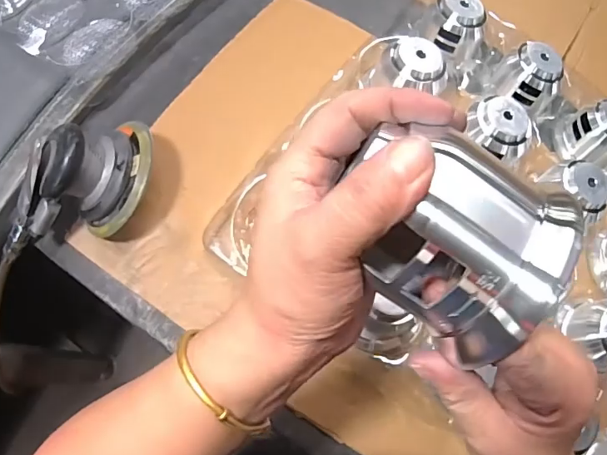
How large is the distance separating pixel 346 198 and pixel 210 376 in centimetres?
10.4

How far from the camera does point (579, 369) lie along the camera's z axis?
190 mm

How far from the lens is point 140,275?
50.2 cm

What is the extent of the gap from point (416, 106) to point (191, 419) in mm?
166

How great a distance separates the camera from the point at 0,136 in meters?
0.538

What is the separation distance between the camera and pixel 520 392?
0.189 meters

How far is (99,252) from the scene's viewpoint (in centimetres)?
50.8

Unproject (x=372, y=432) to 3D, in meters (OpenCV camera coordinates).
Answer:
(0.066, 0.193, 0.458)

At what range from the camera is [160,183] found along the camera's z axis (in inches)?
21.06

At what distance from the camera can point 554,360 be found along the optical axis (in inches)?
7.33

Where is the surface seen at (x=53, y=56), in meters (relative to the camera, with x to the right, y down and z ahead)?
(-0.302, -0.223, 0.558)

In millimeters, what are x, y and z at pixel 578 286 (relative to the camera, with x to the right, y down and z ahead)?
(311, 56, 523)

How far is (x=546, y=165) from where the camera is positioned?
542mm

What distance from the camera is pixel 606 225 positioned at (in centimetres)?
53.6
